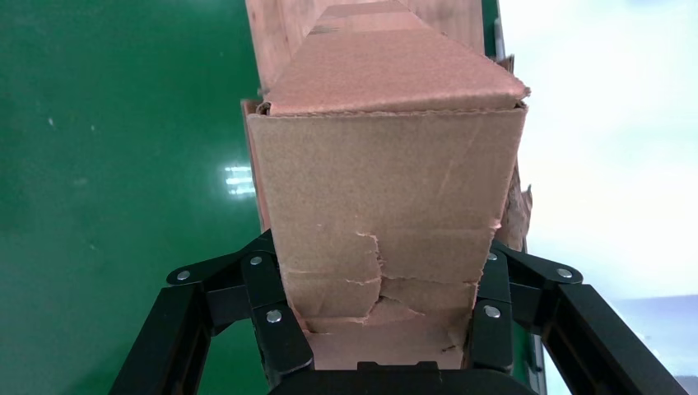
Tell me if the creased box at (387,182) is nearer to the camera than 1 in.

no

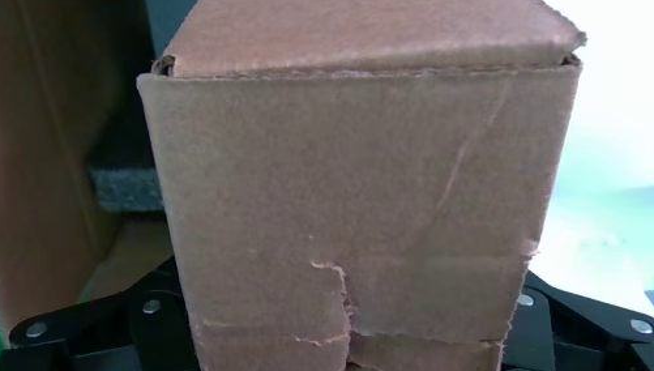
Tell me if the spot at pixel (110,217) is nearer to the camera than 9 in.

no

